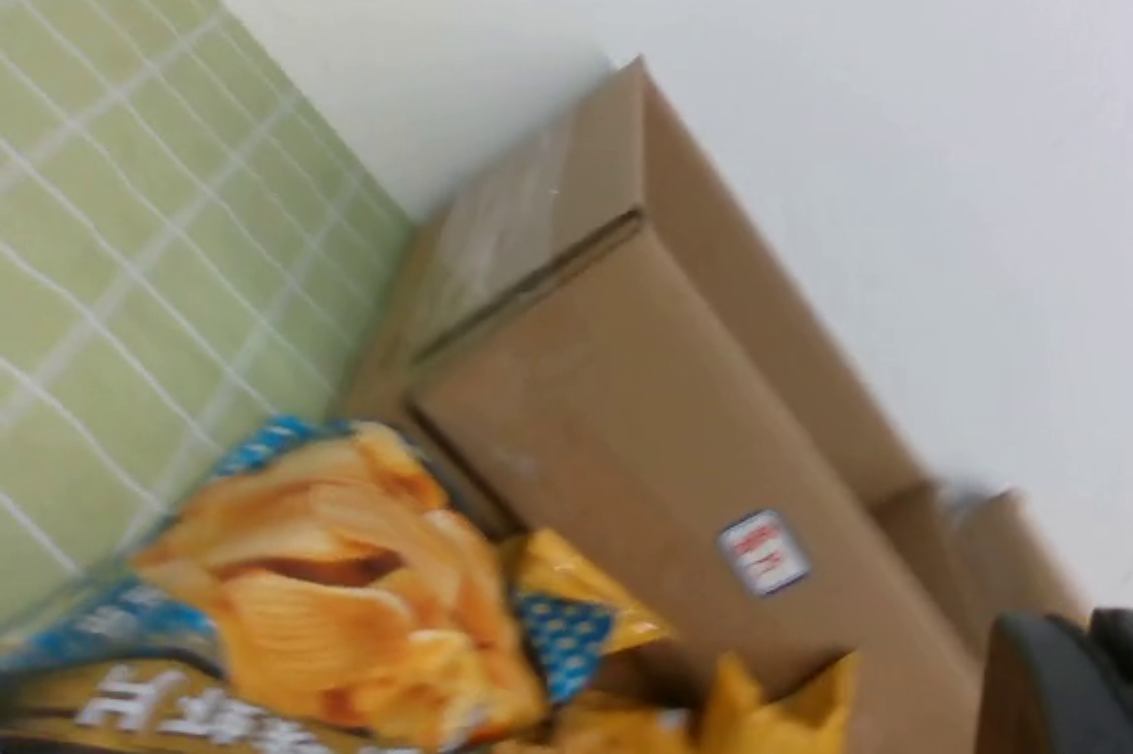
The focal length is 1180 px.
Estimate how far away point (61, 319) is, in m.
0.363
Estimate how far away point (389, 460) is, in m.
0.400
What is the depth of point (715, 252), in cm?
62.6
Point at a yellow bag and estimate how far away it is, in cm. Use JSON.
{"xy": [784, 745], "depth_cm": 45.9}
